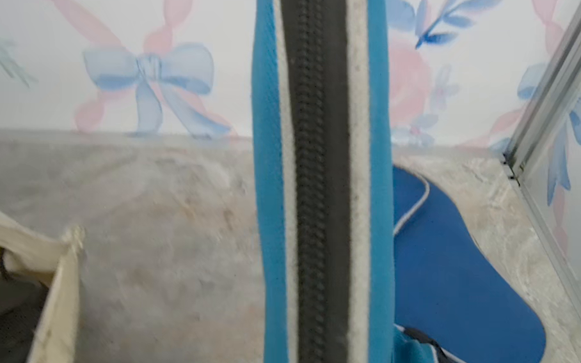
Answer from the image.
Could you figure out which of the spot at <232, 206> and the spot at <48, 352> is farther away?

spot at <232, 206>

For this image, determine the depth of the spot at <170, 135>. Measure in millimetres. A rough figure will do. Number only.

554

The spot at <104, 177> is less than 200 mm from camera, true? Answer yes or no.

no

What is the depth separation between the spot at <504, 336> and the spot at <424, 100>, the farther of the two, in millimetres? A rough figure will do. Number only.

147

